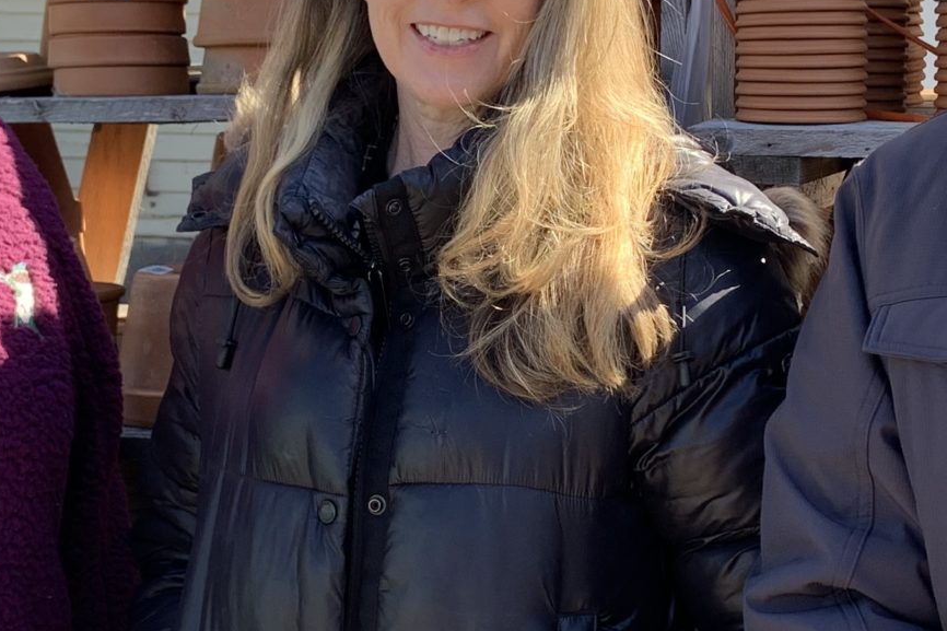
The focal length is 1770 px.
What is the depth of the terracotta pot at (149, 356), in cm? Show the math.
Edges: (153, 266), (138, 428)
Real size ~ 22.4 cm
Size in the image = sqrt((153 - 138)**2 + (428 - 266)**2) = 163 px
Distance from the camera = focal length * real size / size in the image = 1770 * 22.4 / 163 = 243.2 cm
